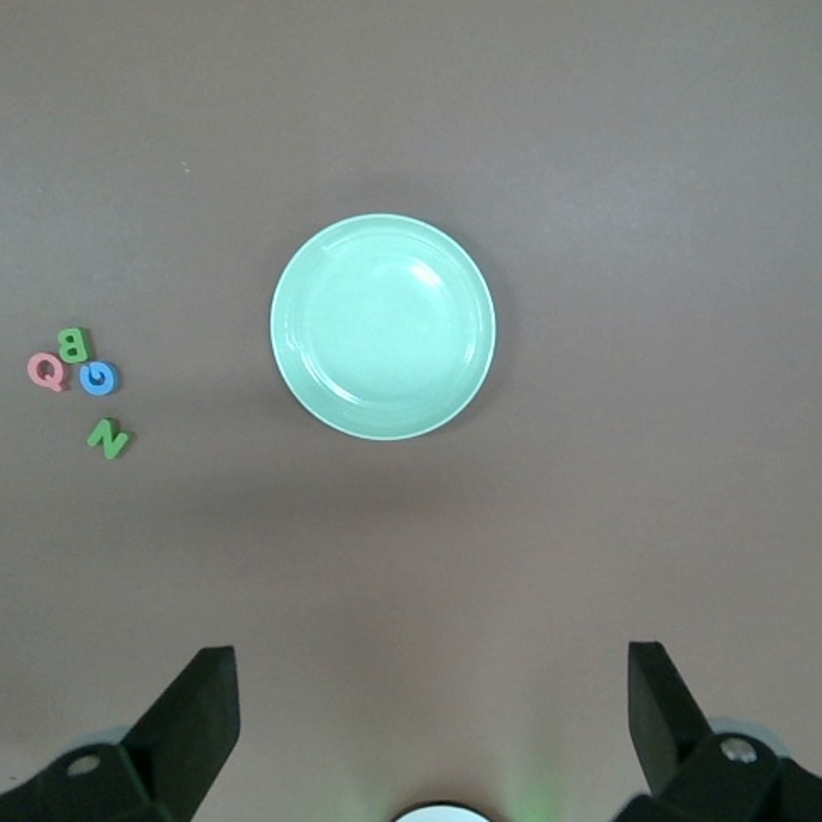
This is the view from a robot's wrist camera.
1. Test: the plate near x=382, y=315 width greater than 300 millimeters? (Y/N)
N
